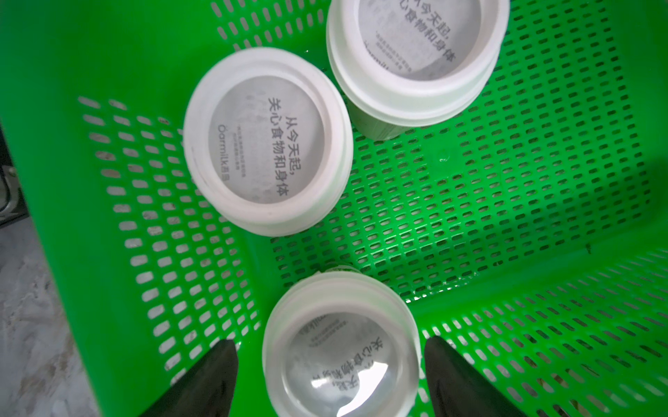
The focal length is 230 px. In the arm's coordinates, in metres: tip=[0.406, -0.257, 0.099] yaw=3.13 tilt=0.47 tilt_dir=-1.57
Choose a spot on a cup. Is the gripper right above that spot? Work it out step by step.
Cup: at (339, 307)
Spot straight below the gripper: (330, 344)
Error right in the image: about 0.004 m
Error up in the image: about 0.018 m
Image right, in the arm's axes = (cos(yaw), sin(yaw)) = (cos(3.13), sin(3.13)) = (-1.000, 0.012)
Image up, in the arm's axes = (-sin(yaw), cos(yaw)) = (-0.012, -1.000)
Move = error right * image right + error up * image up = 0.004 * (-1.000, 0.012) + 0.018 * (-0.012, -1.000) = (-0.004, -0.018) m
Goal = tip + move = (0.406, -0.257) + (-0.004, -0.018) = (0.402, -0.275) m
Distance to move = sqrt((-0.004)^2 + (-0.018)^2) = 0.018 m
Lined up (within 0.02 m)? 0.018 < 0.02, so yes
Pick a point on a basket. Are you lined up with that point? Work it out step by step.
Basket: at (542, 325)
Spot straight below the gripper: (330, 344)
Error right in the image: about 0.122 m
Error up in the image: about -0.010 m (measured parallel to the ground, though from here the point appears above the landing spot)
Image right, in the arm's axes = (cos(yaw), sin(yaw)) = (cos(3.13), sin(3.13)) = (-1.000, 0.012)
Image up, in the arm's axes = (-sin(yaw), cos(yaw)) = (-0.012, -1.000)
Move = error right * image right + error up * image up = 0.122 * (-1.000, 0.012) + (-0.010) * (-0.012, -1.000) = (-0.122, 0.011) m
Goal = tip + move = (0.406, -0.257) + (-0.122, 0.011) = (0.284, -0.246) m
Distance to move = sqrt((-0.122)^2 + 0.011^2) = 0.122 m
Lined up (within 0.02 m)? 0.122 >= 0.02, so no
